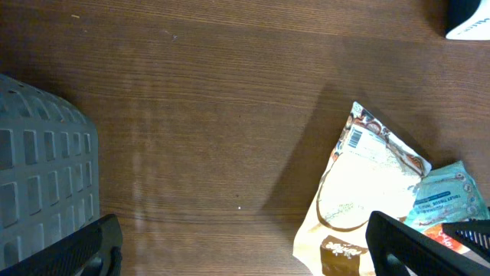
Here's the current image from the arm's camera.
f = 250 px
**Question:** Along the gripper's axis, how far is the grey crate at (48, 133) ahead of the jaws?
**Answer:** about 122 mm

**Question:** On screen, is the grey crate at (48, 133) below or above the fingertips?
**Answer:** above

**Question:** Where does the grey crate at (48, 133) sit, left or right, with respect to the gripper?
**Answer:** left

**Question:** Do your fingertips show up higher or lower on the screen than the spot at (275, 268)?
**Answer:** higher

